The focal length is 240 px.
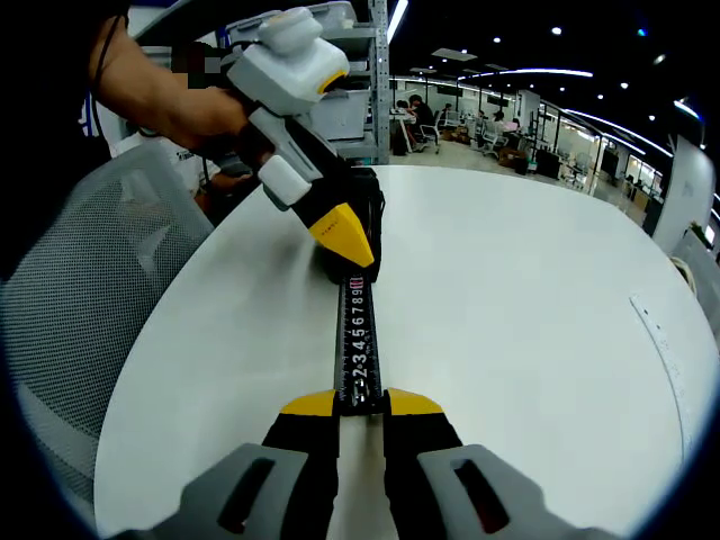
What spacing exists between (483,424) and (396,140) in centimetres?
425.9

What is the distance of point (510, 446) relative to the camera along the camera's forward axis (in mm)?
92

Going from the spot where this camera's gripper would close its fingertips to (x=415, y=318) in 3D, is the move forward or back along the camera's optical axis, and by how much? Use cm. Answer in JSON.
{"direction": "forward", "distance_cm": 4.6}

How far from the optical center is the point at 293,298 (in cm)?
19.1

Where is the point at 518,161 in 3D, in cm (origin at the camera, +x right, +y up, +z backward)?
(271.1, 204.6, -317.6)

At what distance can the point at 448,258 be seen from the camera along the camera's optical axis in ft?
0.742

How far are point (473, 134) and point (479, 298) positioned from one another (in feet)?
18.320

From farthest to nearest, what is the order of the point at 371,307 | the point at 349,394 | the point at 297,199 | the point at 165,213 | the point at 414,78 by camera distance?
the point at 414,78, the point at 165,213, the point at 371,307, the point at 297,199, the point at 349,394

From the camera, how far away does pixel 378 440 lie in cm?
10.7

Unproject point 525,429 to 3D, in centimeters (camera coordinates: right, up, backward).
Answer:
(9.9, -9.3, -9.8)

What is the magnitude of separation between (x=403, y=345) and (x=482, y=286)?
0.097 m

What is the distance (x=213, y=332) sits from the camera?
163mm

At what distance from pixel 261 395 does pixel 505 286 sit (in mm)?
218

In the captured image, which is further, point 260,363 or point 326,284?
point 326,284

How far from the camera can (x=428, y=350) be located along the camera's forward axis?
15.0cm

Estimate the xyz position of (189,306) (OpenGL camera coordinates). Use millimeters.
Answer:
(-169, -28, -184)

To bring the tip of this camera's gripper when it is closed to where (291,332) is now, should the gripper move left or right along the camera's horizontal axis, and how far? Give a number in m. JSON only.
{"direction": "left", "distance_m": 0.057}

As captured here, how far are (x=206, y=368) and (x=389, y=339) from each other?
0.137 m

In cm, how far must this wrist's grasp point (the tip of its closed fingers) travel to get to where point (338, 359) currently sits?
2.6

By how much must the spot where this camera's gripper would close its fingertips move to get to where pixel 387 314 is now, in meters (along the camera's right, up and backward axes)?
(0.014, 0.034, -0.051)

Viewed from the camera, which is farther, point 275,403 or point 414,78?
point 414,78

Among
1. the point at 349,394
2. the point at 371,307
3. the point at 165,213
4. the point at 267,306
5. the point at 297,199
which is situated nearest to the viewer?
the point at 349,394

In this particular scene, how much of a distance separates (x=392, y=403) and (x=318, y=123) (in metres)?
1.166

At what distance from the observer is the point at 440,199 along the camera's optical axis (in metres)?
0.339

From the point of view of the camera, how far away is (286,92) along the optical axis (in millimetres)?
111

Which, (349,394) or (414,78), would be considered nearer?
(349,394)

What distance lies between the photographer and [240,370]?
5.46 inches
